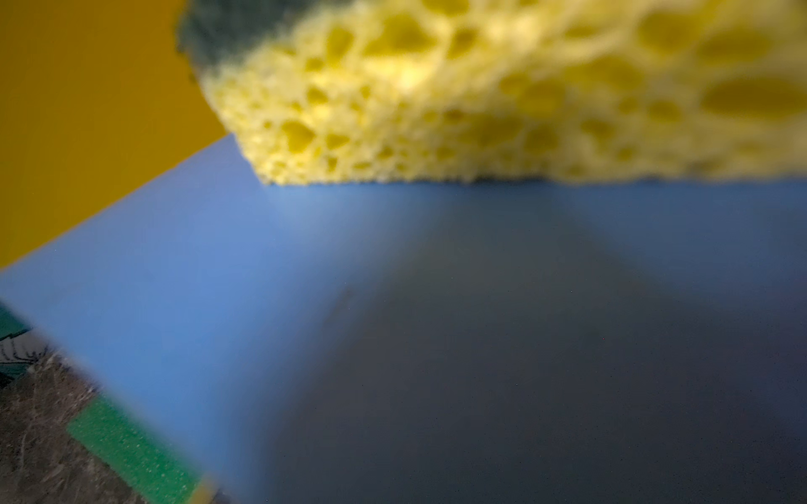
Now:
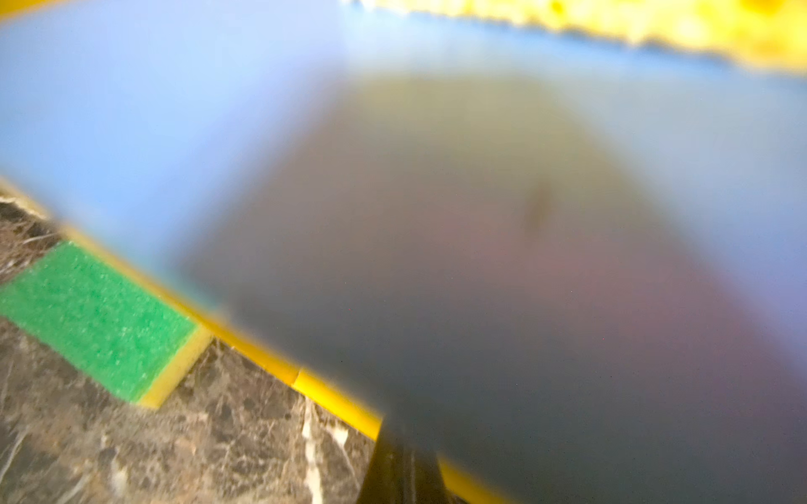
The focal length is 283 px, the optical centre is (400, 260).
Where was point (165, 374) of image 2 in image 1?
[203, 483]
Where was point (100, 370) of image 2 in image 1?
[147, 485]
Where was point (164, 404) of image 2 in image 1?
out of view
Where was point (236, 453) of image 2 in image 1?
out of view
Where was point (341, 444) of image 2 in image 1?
out of view
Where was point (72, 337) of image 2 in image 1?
[128, 453]
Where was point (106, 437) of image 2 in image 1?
out of view
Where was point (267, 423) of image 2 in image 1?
out of view
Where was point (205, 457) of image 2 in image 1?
out of view
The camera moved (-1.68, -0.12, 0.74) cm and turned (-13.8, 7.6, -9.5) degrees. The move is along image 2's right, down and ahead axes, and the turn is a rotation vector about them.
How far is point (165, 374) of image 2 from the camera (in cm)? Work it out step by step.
In image 1: (203, 483)
Lens distortion: small, but non-square pixels can throw off triangulation
Depth by eye ≈ 14.0 cm
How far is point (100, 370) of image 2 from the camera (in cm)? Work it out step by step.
In image 1: (147, 485)
Lens distortion: small, but non-square pixels can throw off triangulation
Depth by eye ≈ 13.5 cm
